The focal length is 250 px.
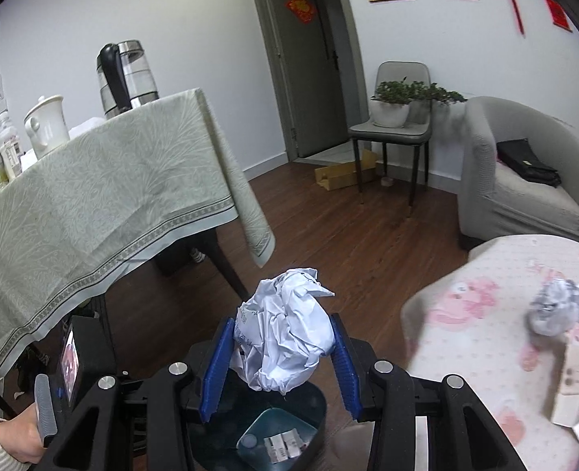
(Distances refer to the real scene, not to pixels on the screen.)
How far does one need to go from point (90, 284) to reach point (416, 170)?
1305mm

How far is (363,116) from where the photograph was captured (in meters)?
1.579

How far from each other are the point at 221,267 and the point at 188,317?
0.365m

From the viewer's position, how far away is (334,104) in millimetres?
2420

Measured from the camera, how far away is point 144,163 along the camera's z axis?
1.270 feet

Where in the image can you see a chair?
(395, 131)

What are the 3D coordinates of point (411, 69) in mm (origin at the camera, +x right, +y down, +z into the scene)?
(723, -994, 1104)

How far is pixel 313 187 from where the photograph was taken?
1.719m

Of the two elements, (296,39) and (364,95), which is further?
(296,39)

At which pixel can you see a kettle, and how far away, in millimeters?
[126,78], 389 millimeters

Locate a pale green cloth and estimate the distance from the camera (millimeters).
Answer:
(90, 225), 335 millimeters

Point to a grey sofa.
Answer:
(525, 176)

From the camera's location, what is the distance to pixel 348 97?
98.95 inches

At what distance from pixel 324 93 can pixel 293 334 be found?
269.2 cm

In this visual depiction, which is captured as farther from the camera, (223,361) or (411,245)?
(411,245)

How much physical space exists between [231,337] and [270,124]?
2227mm

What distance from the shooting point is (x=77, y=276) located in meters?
0.339

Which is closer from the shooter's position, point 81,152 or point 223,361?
point 223,361

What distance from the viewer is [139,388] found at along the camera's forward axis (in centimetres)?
6.0

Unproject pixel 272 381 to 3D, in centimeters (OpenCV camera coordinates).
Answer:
(-0.7, 5.8, 8.8)

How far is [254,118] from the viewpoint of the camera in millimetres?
1937
